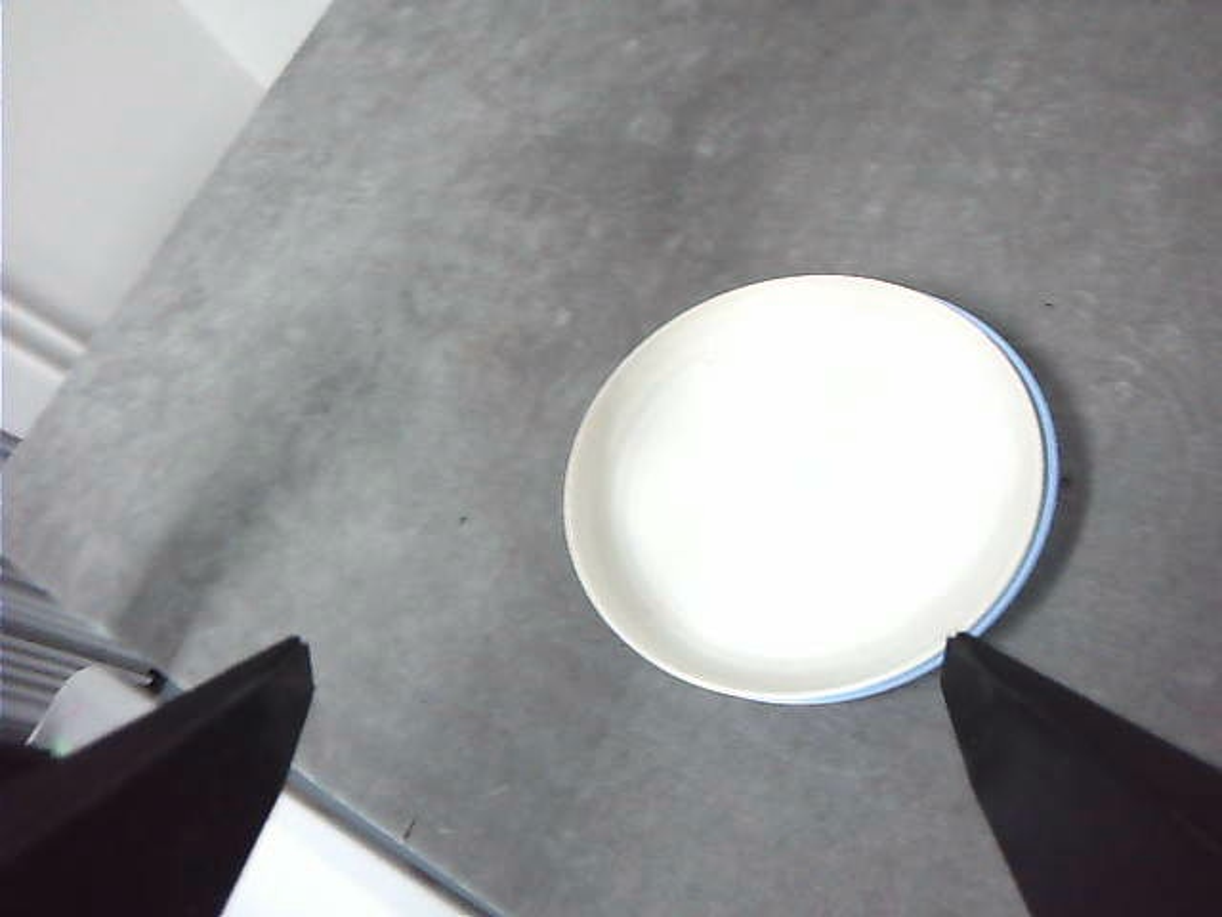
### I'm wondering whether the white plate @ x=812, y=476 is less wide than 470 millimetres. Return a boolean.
true

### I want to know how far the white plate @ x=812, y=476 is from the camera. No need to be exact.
around 39 centimetres

